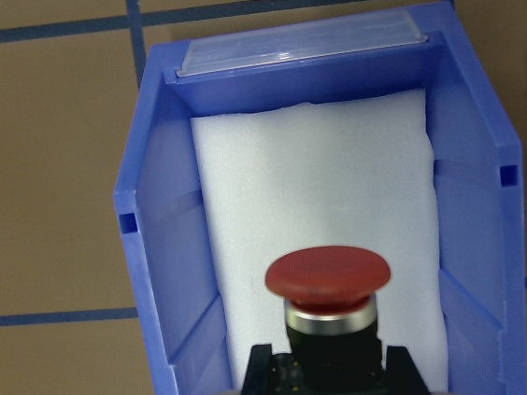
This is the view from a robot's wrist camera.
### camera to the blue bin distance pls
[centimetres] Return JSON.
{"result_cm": 24}

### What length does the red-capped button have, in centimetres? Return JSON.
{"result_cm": 4}

